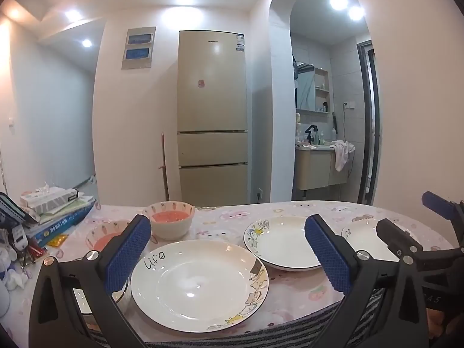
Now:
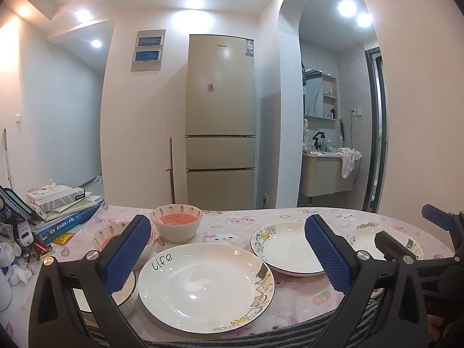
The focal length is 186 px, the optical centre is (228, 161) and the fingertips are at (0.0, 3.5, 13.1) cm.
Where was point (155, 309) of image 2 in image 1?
[149, 309]
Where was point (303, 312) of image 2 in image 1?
[299, 309]
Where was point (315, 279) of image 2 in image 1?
[311, 273]
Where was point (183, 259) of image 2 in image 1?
[175, 257]
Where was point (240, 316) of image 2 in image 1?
[234, 314]
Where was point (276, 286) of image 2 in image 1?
[271, 282]
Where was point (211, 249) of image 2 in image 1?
[203, 245]
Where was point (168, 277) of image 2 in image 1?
[160, 275]
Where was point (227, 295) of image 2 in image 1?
[221, 293]
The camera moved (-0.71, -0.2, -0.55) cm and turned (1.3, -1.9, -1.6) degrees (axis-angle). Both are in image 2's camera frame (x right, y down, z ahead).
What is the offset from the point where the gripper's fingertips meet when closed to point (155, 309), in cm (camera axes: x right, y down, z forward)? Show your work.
Match in image 1: (149, 309)
Lens distortion: too large to triangulate
Depth by eye ≈ 18.2 cm
Right of the camera ≈ -10.1 cm
Down from the camera ≈ 20.6 cm
From the fingertips = (right, down, depth) - fingertips = (-10.1, 20.6, 18.2) - (0.0, 3.5, 13.1) = (-10.1, 17.1, 5.1) cm
Between the fingers? no
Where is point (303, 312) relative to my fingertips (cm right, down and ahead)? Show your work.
Match in image 1: (299, 309)
Lens distortion: too large to triangulate
Depth by eye ≈ 17.8 cm
Right of the camera ≈ 10.6 cm
Down from the camera ≈ 21.2 cm
From the fingertips = (right, down, depth) - fingertips = (10.6, 21.2, 17.8) - (0.0, 3.5, 13.1) = (10.6, 17.7, 4.7) cm
Between the fingers? no
